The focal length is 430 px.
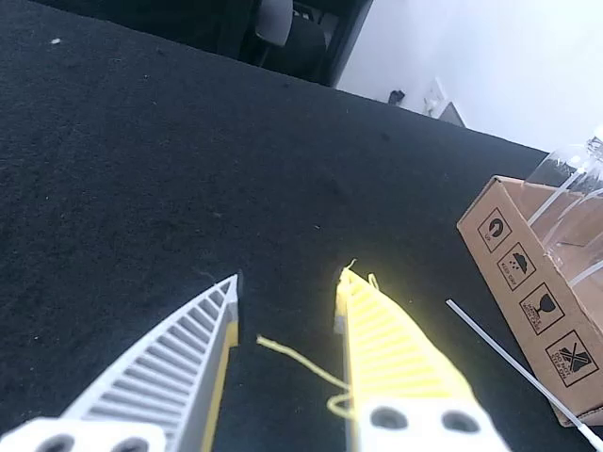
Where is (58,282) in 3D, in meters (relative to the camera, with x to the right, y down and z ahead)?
(-0.113, 0.030, 0.210)

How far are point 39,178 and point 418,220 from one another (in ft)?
0.859

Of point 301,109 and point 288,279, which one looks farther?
point 301,109

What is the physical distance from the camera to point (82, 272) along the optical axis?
0.714 ft

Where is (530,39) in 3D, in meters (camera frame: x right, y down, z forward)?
(0.649, -0.490, 1.156)

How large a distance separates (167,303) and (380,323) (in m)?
0.141

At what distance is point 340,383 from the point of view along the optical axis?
21.5 centimetres

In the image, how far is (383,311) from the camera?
0.368 feet

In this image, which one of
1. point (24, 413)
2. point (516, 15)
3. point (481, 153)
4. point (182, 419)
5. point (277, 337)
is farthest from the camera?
point (516, 15)

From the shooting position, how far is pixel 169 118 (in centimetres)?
33.2

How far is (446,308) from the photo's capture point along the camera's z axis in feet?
0.901

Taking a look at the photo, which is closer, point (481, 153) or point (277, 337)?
point (277, 337)

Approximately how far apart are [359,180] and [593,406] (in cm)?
20.8

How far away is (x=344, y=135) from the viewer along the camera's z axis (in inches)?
15.47

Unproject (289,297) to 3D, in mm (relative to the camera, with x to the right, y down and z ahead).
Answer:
(0, 44, 245)

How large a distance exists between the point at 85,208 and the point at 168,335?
0.174 meters

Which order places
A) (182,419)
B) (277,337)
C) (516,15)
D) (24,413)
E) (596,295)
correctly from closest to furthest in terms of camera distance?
(182,419), (24,413), (277,337), (596,295), (516,15)

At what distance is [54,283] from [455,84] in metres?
1.529

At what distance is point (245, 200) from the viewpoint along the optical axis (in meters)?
0.291

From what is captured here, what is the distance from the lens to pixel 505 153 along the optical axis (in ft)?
1.516

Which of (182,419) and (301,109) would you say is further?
(301,109)

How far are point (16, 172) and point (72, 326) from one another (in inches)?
4.35

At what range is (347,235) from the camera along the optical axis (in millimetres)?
296
